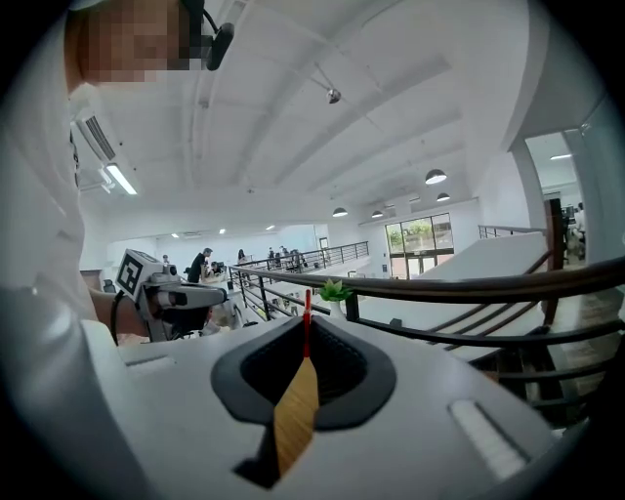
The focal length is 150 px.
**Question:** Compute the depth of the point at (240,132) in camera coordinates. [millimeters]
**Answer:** Maybe 2436 mm.

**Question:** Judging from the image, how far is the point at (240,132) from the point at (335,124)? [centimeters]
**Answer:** ~203.1 cm

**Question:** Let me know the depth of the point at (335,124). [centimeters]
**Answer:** 269.4 cm.

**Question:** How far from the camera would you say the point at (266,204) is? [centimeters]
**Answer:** Around 483.7 cm.

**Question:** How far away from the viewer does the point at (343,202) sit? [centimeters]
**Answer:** Somewhere near 648.4 cm.

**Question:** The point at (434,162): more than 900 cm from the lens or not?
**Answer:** nope

